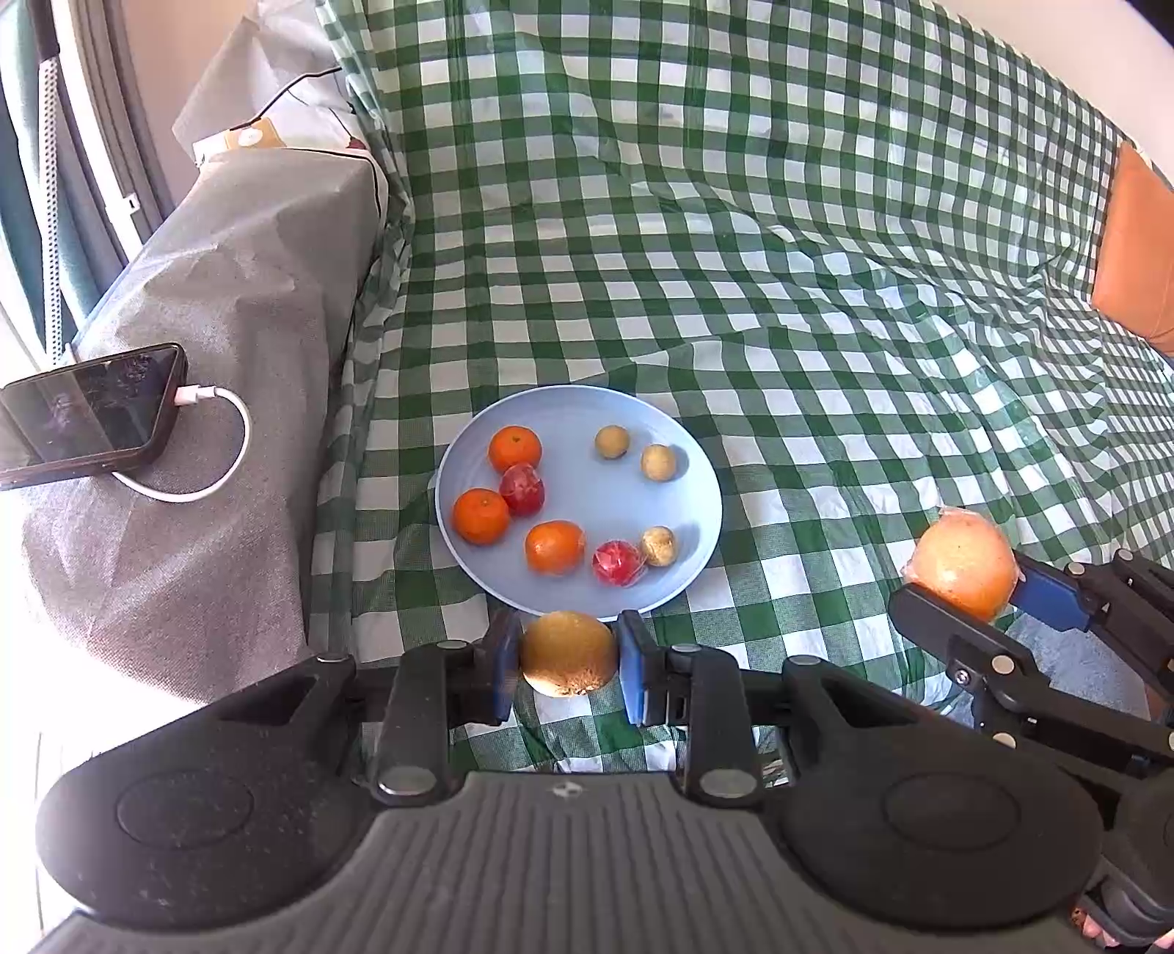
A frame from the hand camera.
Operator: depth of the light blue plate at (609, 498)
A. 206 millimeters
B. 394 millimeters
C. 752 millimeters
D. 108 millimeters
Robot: B.
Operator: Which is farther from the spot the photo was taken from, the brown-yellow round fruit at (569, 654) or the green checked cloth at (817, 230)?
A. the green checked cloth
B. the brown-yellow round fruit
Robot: A.
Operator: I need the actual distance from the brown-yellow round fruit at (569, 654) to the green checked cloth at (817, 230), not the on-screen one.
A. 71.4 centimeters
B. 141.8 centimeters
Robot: A.
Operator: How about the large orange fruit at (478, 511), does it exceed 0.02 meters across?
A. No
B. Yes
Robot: B.
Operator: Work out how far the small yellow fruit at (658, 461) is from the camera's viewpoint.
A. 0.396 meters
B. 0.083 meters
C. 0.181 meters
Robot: A.
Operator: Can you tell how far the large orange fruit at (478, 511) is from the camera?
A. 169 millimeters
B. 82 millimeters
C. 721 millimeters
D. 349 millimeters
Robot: D.
